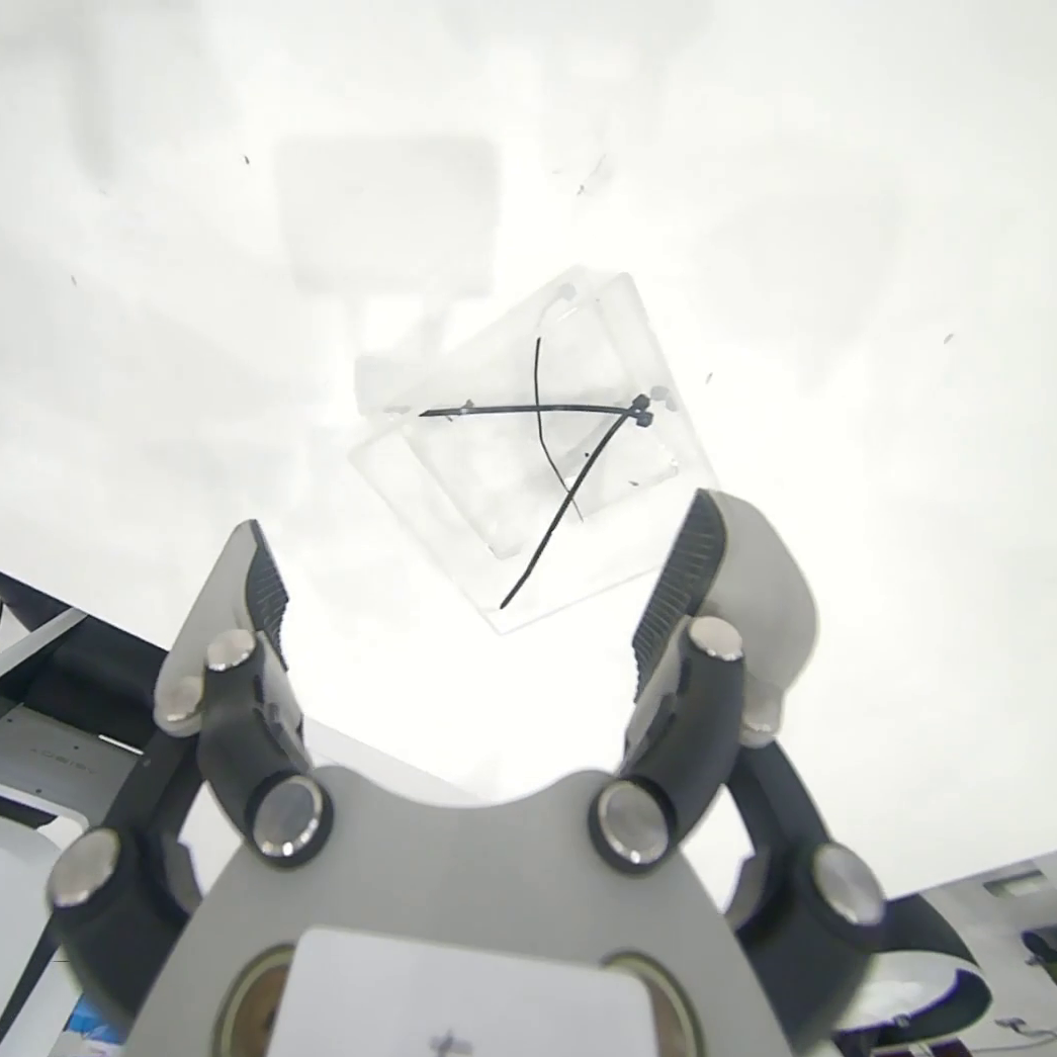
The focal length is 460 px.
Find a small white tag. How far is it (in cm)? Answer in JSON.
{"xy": [365, 999], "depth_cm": 4.6}
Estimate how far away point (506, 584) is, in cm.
21.3
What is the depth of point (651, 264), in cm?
14.5
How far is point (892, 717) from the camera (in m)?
0.25
